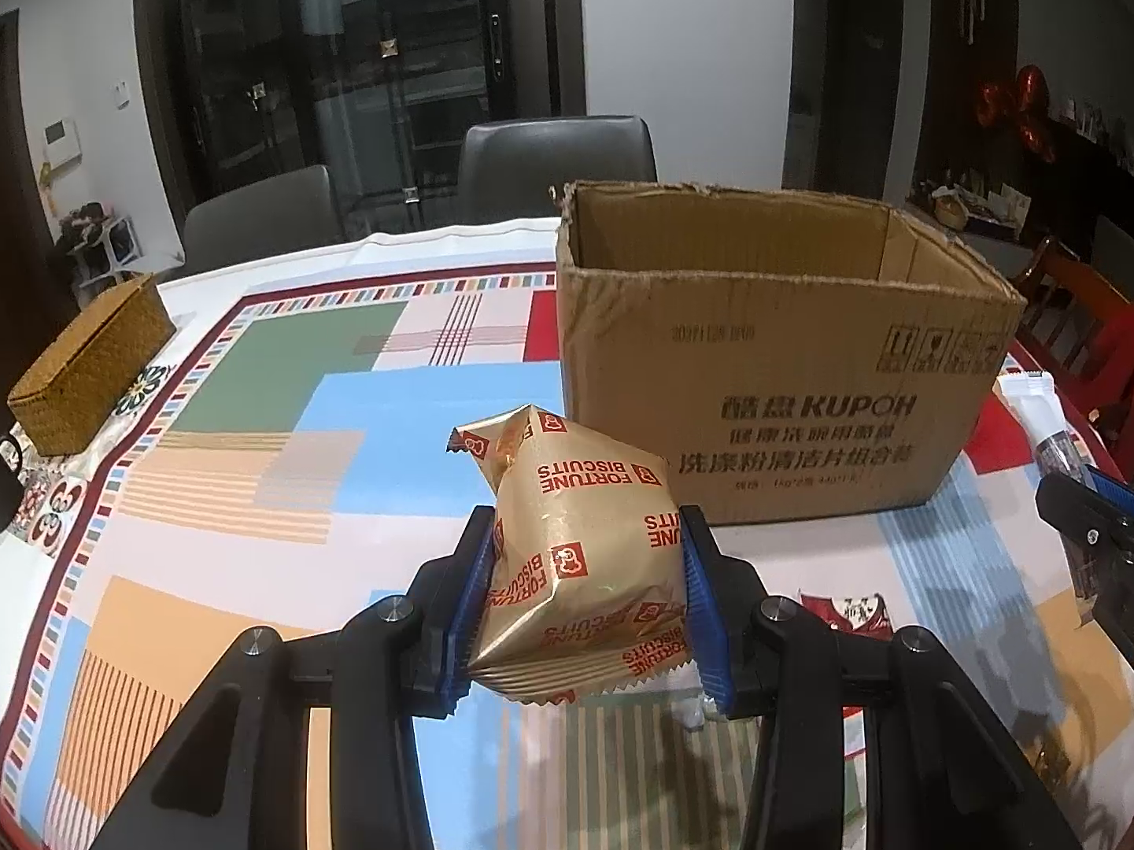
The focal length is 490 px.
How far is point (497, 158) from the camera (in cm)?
82.1
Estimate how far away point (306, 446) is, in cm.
31.6
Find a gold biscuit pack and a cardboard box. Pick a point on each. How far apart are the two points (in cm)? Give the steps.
Gold biscuit pack: at (589, 589), depth ≈ 8.0 cm
Cardboard box: at (807, 352), depth ≈ 17.9 cm
Offset in the image plane ≈ 10.2 cm
Depth offset = 17.9 - 8.0 = 9.9 cm
Distance = √(offset in the image plane² + depth offset²) = √(10.2² + 9.9²) = 14.2 cm
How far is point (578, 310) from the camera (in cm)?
17.3
